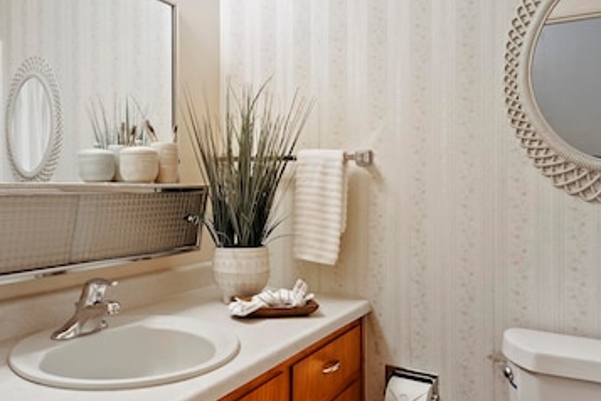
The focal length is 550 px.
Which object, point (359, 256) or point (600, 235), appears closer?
point (600, 235)

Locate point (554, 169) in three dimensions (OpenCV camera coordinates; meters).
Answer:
(0.66, -0.09, 1.47)

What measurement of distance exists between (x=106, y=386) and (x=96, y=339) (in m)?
0.36

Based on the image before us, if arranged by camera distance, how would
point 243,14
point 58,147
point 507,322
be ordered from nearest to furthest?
point 58,147 → point 507,322 → point 243,14

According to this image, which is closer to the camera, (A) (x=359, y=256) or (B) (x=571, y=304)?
(B) (x=571, y=304)

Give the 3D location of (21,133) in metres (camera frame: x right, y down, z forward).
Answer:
(-0.66, -0.16, 1.24)

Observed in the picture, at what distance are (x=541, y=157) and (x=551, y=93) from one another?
0.56ft

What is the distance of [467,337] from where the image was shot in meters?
1.64

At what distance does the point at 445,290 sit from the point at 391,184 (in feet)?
1.13

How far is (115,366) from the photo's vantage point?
137 centimetres

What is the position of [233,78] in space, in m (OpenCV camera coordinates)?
(-0.25, -0.46, 2.01)

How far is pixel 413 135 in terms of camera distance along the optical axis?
168cm

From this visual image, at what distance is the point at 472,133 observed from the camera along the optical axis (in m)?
1.59

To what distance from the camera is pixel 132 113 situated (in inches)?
63.0

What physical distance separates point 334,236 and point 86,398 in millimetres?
927

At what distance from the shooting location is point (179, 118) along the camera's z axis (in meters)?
1.84

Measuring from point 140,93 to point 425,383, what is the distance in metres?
1.20

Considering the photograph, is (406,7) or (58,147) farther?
(406,7)

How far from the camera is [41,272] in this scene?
4.20ft

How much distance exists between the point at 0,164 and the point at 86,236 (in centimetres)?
30

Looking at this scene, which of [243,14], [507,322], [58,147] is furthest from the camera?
[243,14]

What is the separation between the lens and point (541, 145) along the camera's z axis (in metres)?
1.48

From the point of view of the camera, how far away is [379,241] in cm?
176
